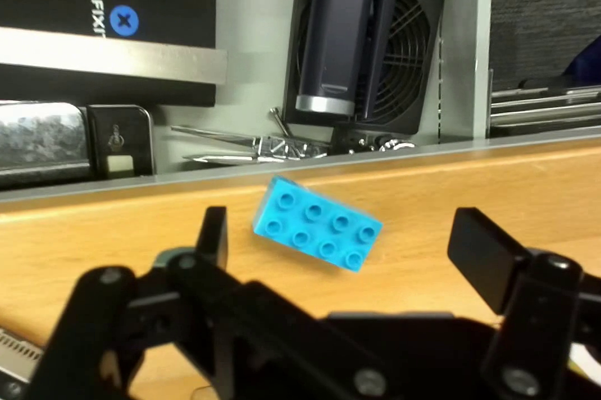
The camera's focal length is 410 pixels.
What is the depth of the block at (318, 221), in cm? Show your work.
Actual span: about 3.3 cm
Endpoints: (305, 254), (328, 198)
Apparent span = sqrt((328 - 305)^2 + (254 - 198)^2) = 61 px
Depth = focal length * actual span / apparent span = 410 * 3.3 / 61 = 22.2 cm
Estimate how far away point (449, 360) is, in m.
0.082
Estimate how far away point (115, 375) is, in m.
0.084
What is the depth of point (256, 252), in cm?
24.4
